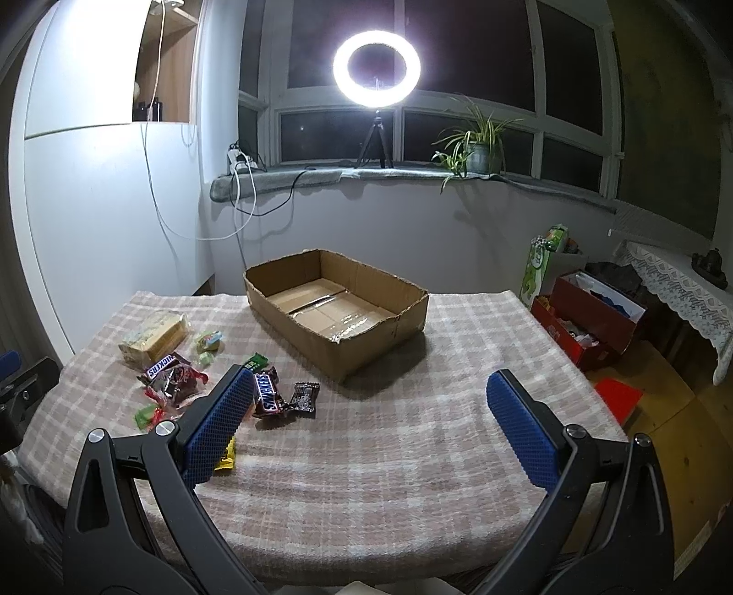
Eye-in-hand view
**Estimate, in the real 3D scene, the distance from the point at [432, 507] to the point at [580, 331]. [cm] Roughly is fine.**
About 73cm.

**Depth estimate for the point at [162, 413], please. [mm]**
That's 220mm.

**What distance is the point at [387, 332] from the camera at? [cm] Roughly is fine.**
Estimated at 32cm.

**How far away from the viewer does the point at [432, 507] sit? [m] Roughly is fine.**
0.17m, roughly.

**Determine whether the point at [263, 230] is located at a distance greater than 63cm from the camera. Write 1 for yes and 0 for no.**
1

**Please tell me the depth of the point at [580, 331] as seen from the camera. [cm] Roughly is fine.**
It's 64cm away.

